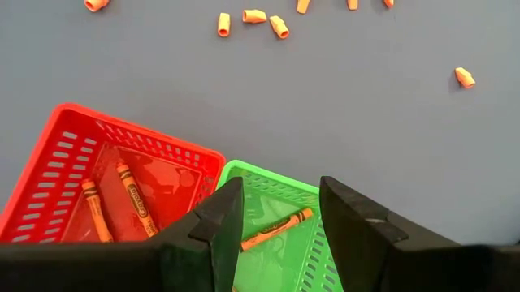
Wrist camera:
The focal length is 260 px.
Operator: What's the distance between the gripper's fingertips and the green tray at (269, 203)?
a: 24.2 centimetres b: 13.2 centimetres
Robot: b: 13.2 centimetres
Operator: Tell me the gap between the fingertips and the red tray at (166, 180).
a: 14.5 centimetres b: 29.9 centimetres c: 7.1 centimetres
Robot: a: 14.5 centimetres
